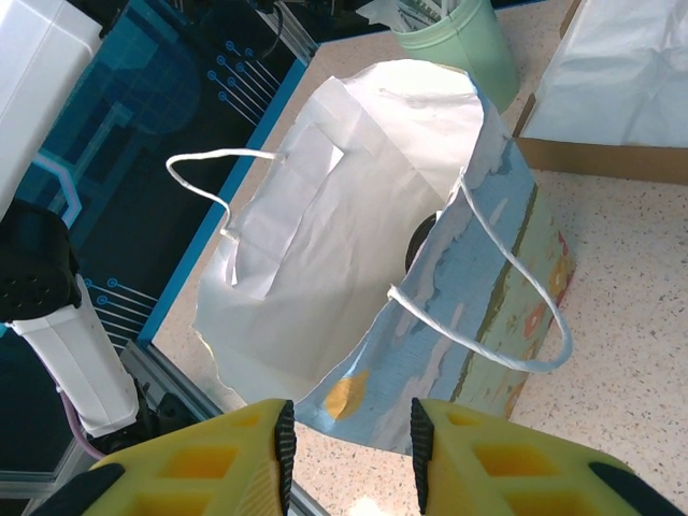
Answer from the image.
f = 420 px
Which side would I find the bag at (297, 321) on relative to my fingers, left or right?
left
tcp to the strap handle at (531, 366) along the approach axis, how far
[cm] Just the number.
6.8
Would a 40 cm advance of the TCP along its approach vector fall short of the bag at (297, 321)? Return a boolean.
False
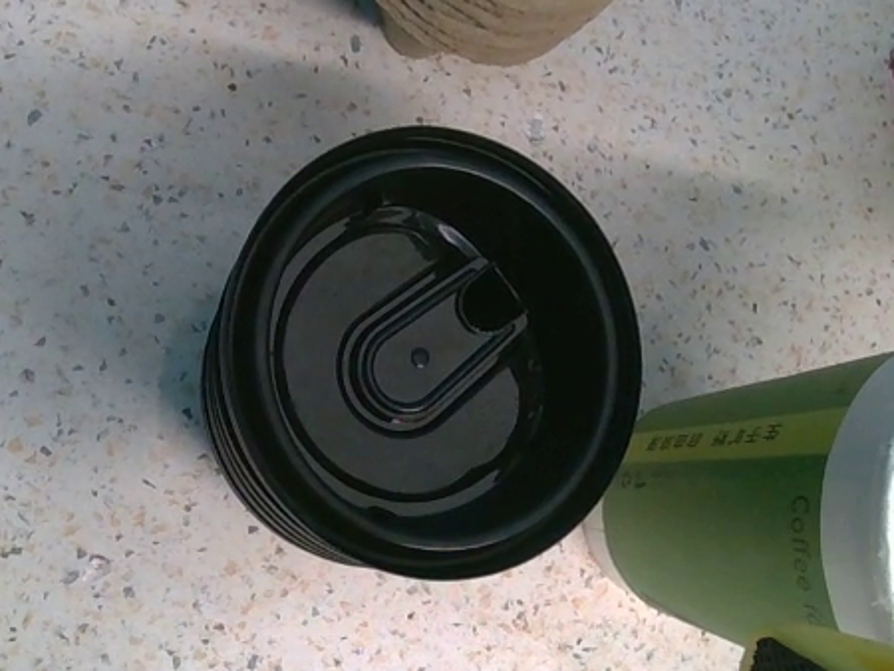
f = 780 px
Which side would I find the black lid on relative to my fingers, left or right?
right
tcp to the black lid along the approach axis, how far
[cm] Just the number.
8.3
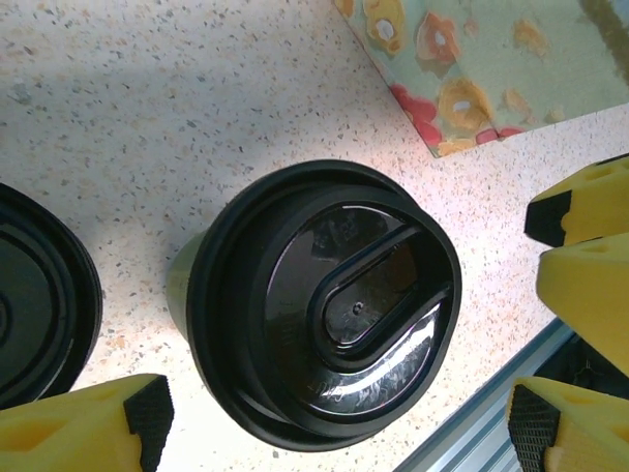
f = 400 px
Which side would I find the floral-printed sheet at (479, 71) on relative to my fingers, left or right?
right
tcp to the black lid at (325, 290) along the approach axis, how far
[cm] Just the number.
2.8
